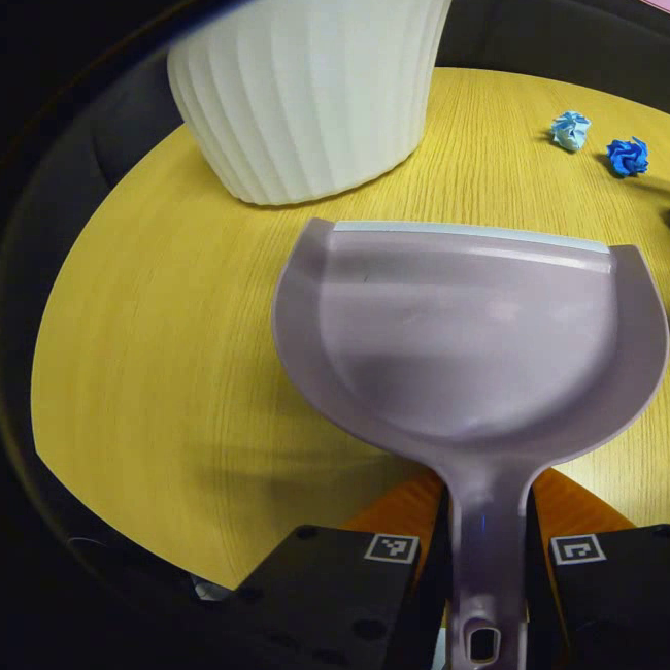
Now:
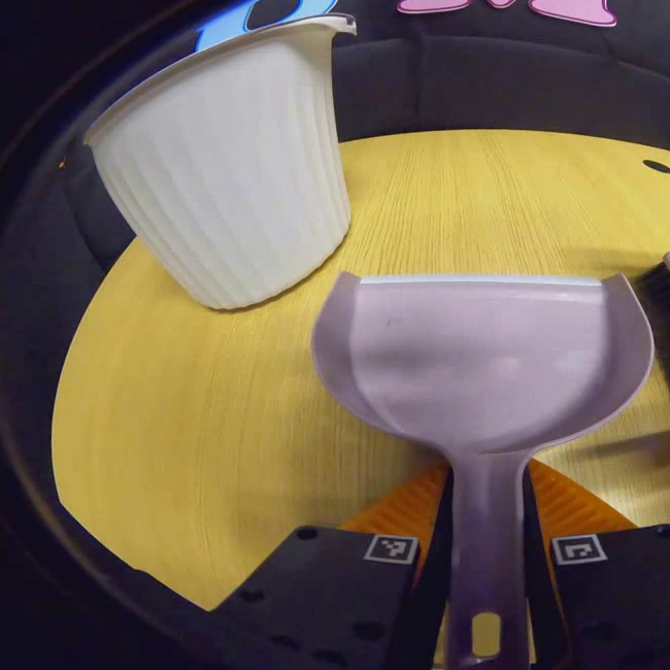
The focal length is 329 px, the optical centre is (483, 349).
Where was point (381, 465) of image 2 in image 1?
hidden
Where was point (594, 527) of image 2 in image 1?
on the gripper
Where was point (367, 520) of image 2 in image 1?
on the gripper
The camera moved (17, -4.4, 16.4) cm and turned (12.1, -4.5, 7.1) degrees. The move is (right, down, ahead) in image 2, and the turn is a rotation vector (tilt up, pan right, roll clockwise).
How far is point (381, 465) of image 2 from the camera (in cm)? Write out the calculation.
Same point in image 1: hidden, so can't triangulate
Depth by eye ~ 15.5 cm
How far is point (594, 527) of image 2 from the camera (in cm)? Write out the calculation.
Same point in image 1: it moves with the camera, so can't triangulate
Depth by eye ~ 8.8 cm
